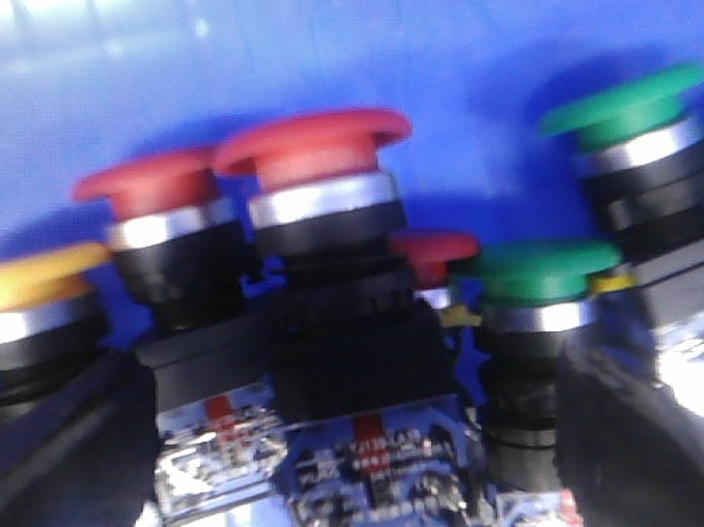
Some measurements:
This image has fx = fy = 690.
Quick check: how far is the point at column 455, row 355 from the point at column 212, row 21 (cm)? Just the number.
9.7
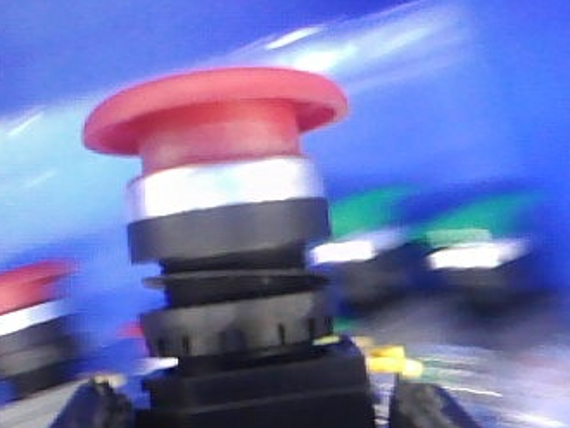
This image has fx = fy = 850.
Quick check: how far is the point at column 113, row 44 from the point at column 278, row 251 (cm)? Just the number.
19.4
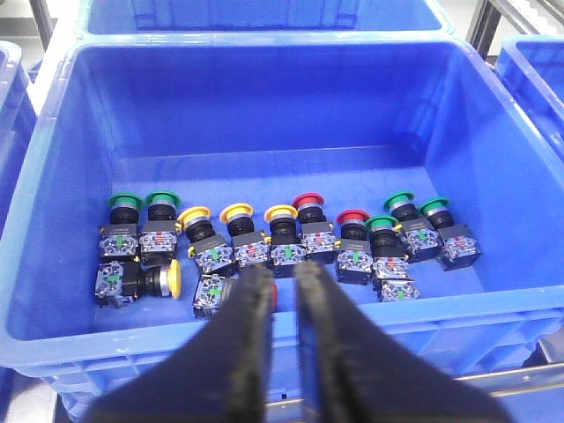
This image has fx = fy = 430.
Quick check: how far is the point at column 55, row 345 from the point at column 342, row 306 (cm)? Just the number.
21.6
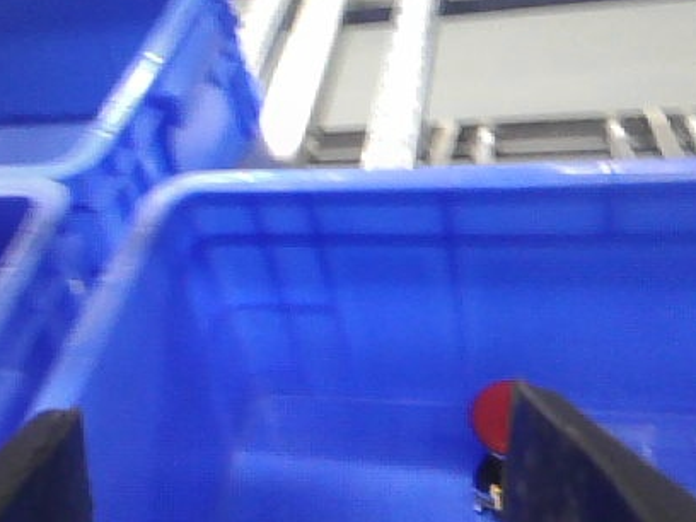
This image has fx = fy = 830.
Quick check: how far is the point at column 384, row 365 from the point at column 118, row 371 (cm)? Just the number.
16.5
